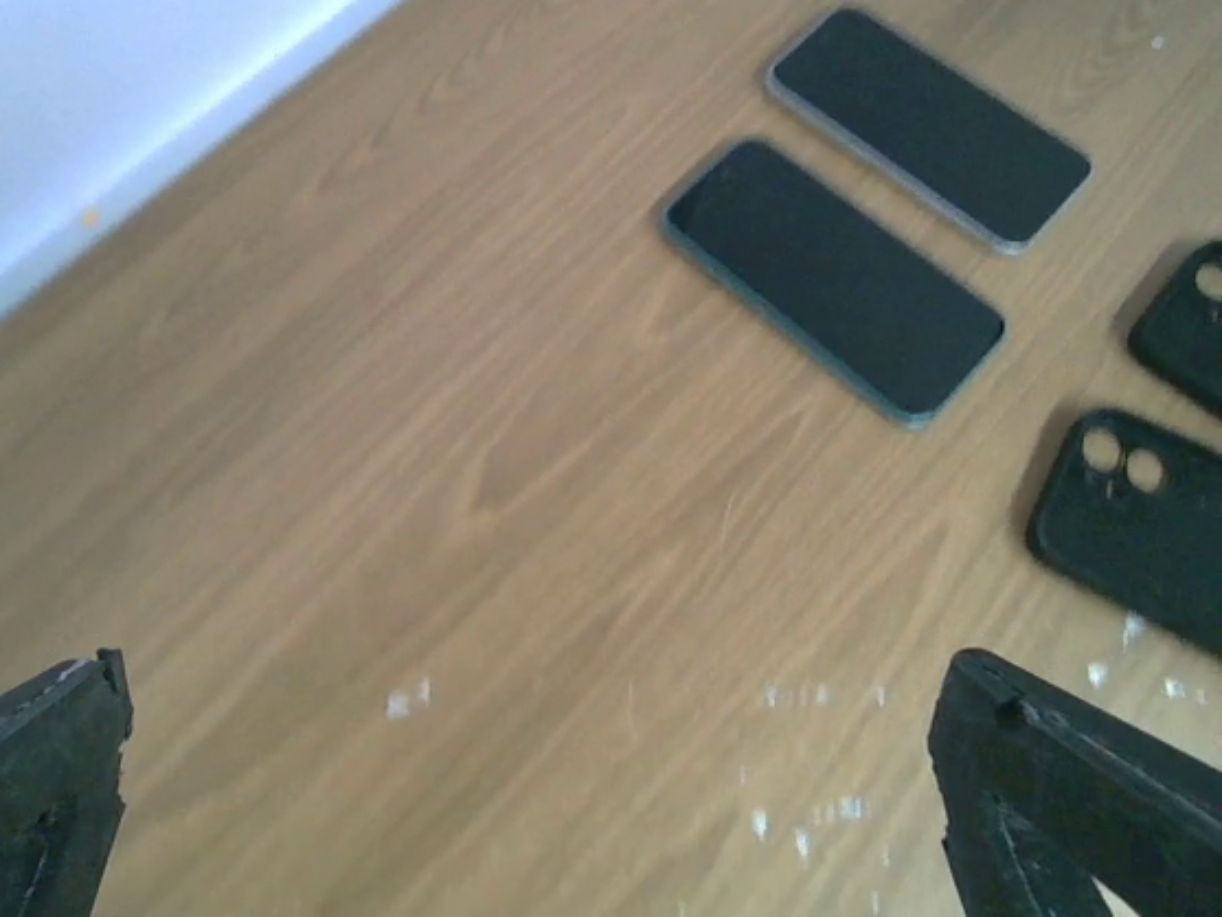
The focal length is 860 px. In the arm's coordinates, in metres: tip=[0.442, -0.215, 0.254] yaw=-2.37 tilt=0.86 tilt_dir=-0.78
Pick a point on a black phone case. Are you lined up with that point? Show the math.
Black phone case: pixel (1146, 549)
Spot straight below the gripper: (542, 759)
Error right in the picture ≈ 0.235 m
Error up in the picture ≈ 0.071 m
Picture right, in the arm's axes = (cos(yaw), sin(yaw)) = (cos(-2.37), sin(-2.37)) = (-0.717, -0.697)
Picture up, in the arm's axes = (-sin(yaw), cos(yaw)) = (0.697, -0.717)
Move = error right × picture right + error up × picture up = 0.235 × (-0.717, -0.697) + 0.071 × (0.697, -0.717) = (-0.119, -0.215) m
New position = tip + move = (0.442, -0.215) + (-0.119, -0.215) = (0.323, -0.430) m
Distance to move = √((-0.119)² + (-0.215)²) = 0.246 m
Lined up (within 0.02 m)? 0.246 ≥ 0.02, so no
